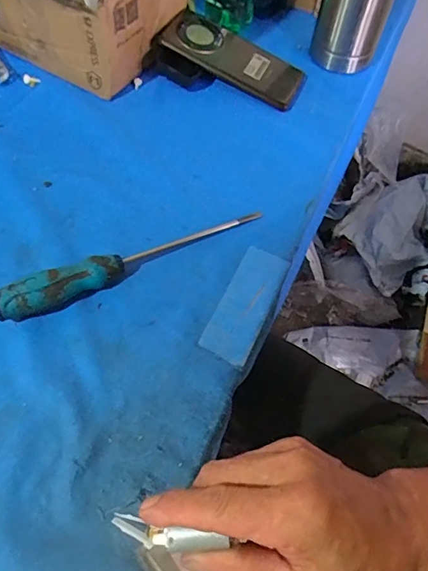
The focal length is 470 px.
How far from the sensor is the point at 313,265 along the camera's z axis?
1.020 meters

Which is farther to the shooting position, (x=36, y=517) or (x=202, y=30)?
(x=202, y=30)

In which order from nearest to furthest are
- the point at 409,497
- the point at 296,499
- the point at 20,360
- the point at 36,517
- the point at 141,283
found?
1. the point at 296,499
2. the point at 409,497
3. the point at 36,517
4. the point at 20,360
5. the point at 141,283

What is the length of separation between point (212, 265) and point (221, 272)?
0.011 meters

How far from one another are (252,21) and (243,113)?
0.536ft

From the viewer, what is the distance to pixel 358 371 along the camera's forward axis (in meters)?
1.030

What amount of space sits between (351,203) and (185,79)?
56.6 cm

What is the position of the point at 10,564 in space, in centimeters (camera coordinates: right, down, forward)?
(-12.9, 17.7, 29.2)

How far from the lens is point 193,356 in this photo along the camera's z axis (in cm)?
37.6

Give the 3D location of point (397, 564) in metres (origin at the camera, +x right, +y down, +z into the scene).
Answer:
(0.093, 0.141, 0.234)

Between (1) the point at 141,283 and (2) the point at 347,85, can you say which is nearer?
(1) the point at 141,283

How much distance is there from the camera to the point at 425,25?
0.827 meters

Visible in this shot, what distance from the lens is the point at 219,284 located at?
16.22 inches

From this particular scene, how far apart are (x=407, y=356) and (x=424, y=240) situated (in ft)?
0.904

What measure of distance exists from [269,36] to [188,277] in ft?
1.272

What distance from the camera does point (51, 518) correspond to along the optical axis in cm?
30.9

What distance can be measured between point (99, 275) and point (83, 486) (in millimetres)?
160

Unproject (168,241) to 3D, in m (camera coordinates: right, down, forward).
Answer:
(-0.043, -0.041, 0.435)

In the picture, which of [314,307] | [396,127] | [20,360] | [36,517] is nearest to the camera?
[36,517]

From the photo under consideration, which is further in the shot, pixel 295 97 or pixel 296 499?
pixel 295 97

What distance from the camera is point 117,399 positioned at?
13.93 inches

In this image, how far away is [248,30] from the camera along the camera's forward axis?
608mm

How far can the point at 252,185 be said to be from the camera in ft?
1.577
